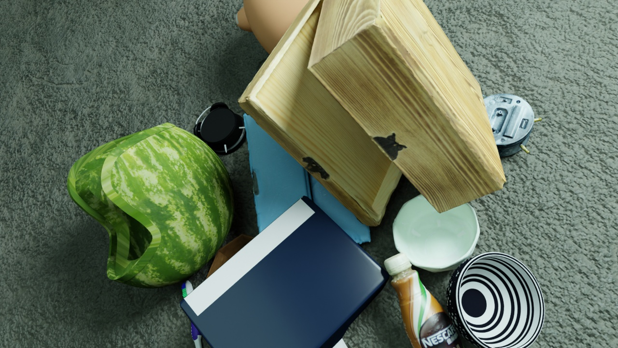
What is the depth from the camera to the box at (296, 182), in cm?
69.1
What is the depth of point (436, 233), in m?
0.601
